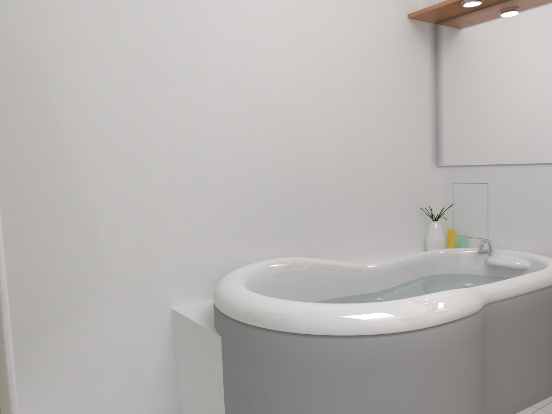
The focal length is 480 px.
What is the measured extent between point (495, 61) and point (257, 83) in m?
1.40

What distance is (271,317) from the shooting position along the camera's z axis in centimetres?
149

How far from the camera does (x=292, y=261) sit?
7.43 feet

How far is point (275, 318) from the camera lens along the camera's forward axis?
1.48m

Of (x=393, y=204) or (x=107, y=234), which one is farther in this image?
(x=393, y=204)

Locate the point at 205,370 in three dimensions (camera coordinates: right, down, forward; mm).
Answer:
(-274, 629, 1845)

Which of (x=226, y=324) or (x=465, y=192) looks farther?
(x=465, y=192)

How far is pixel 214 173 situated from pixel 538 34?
1833 millimetres

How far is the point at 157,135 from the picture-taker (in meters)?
2.00

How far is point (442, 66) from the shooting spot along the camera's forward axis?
2971 millimetres

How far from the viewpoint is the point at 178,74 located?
204 cm

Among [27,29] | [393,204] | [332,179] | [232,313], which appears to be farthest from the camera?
[393,204]

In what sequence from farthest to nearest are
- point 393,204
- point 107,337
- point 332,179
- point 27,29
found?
1. point 393,204
2. point 332,179
3. point 107,337
4. point 27,29

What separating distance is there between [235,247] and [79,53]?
1.04 metres

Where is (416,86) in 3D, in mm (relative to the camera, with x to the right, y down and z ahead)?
(854, -733, 2909)

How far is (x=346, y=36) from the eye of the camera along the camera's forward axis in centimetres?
257

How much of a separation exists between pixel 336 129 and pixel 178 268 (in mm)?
1121

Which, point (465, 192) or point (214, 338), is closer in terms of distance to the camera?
point (214, 338)

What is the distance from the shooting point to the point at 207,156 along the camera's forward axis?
2138 mm

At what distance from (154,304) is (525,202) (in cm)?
202

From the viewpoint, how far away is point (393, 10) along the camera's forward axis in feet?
9.07

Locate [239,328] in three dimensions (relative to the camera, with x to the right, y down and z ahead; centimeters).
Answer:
(-12, 40, 158)

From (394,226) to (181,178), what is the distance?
1.39m
